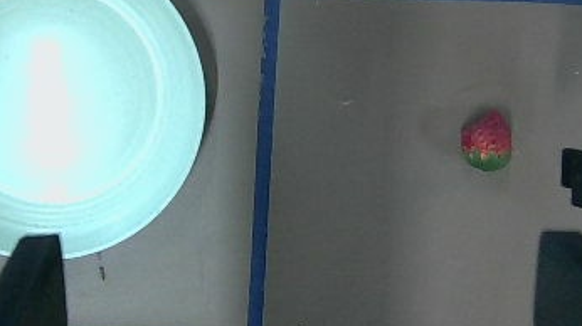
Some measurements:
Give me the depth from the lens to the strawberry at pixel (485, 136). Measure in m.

Roughly 0.485 m.

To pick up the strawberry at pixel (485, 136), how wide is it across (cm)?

Looks like 3.2 cm.

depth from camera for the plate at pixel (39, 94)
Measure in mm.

The camera is 486 mm from the plate at pixel (39, 94).

